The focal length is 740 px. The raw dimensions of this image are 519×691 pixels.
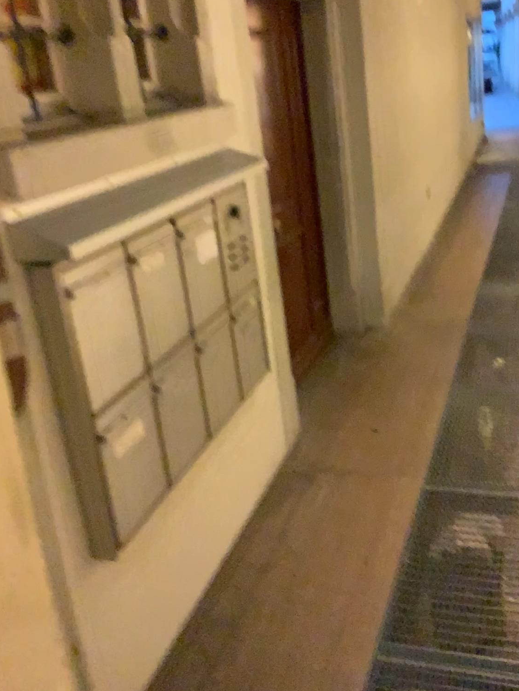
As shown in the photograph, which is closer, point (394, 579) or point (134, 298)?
point (134, 298)

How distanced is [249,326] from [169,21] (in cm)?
114

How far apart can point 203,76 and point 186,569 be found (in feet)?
5.77

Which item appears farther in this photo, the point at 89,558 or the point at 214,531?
the point at 214,531

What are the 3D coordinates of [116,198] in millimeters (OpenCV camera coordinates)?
(-377, -391, 1954)

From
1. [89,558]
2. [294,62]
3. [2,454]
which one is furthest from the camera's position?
[294,62]

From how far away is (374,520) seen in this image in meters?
2.98

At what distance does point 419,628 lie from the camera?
243cm

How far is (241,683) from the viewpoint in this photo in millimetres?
2301

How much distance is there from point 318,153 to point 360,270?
0.80 metres

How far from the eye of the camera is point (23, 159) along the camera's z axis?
5.66 ft

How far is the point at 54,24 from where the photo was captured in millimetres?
2069

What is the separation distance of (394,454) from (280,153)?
1789mm

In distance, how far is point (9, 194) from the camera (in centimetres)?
170

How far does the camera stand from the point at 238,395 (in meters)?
2.84

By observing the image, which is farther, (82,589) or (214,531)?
(214,531)

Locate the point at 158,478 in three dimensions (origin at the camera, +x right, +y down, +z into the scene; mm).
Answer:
(-300, 398, 2243)

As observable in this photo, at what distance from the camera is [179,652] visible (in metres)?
2.42

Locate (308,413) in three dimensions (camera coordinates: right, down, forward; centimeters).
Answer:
(26, 36, 391)

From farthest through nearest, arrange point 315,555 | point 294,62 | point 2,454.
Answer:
point 294,62 > point 315,555 > point 2,454

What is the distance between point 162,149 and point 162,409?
82cm

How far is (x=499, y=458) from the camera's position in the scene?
3298 mm

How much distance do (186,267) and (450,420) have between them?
1.89m
